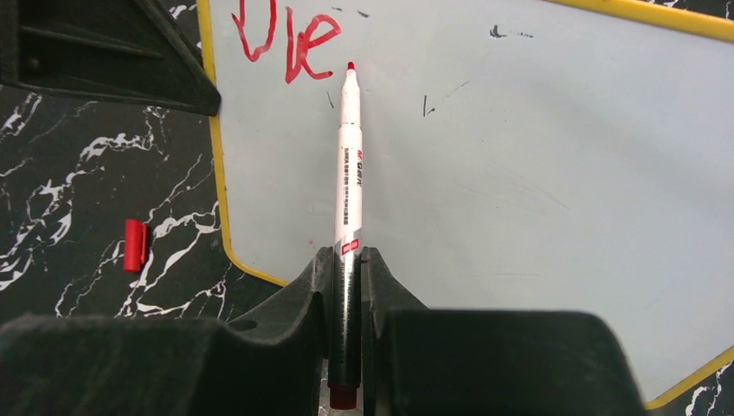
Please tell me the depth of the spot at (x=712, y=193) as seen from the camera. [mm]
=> approximately 153mm
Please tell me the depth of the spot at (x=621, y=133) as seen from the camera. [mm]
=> approximately 149mm
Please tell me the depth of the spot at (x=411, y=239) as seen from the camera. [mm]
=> approximately 209mm
